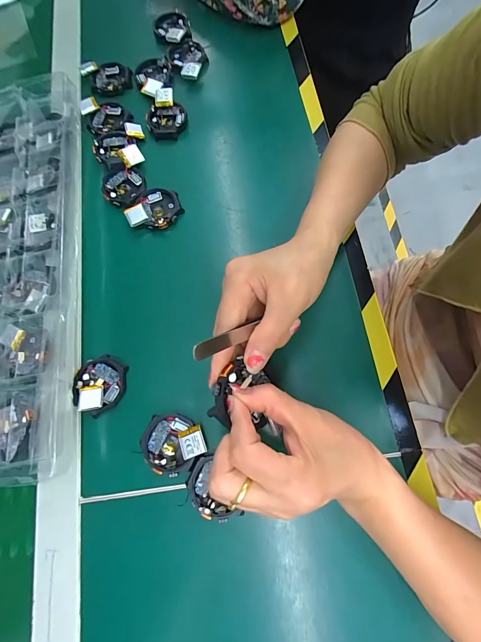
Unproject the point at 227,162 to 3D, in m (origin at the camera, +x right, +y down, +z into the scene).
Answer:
(-0.016, -0.190, 0.372)

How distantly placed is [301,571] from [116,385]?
8.71 inches

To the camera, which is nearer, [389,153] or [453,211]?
[389,153]

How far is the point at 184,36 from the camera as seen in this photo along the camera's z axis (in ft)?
1.35

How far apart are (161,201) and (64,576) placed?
367 mm

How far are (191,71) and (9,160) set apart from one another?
249 millimetres

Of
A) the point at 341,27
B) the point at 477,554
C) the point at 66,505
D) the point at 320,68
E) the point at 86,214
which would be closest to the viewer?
the point at 477,554

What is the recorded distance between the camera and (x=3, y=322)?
31.3 centimetres

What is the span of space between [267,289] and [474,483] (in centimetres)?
40.9

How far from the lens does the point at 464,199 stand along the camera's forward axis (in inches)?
43.51

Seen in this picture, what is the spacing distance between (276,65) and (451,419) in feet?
1.69

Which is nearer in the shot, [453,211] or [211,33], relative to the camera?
[211,33]

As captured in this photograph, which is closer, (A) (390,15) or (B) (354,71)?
(A) (390,15)

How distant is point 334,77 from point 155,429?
0.71m

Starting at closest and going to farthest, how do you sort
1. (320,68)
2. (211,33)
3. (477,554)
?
(477,554)
(211,33)
(320,68)

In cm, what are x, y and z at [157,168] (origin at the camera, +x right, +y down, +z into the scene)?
(-9.9, -18.2, 37.2)

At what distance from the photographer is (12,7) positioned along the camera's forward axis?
1.568 ft

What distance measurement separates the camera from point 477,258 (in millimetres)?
259

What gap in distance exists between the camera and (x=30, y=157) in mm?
371

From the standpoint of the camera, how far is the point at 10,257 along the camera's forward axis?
331 millimetres

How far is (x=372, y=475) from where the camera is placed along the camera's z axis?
205 millimetres

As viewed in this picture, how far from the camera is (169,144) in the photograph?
0.38 m

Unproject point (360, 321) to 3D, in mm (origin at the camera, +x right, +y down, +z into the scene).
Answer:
(117, 1, 303)
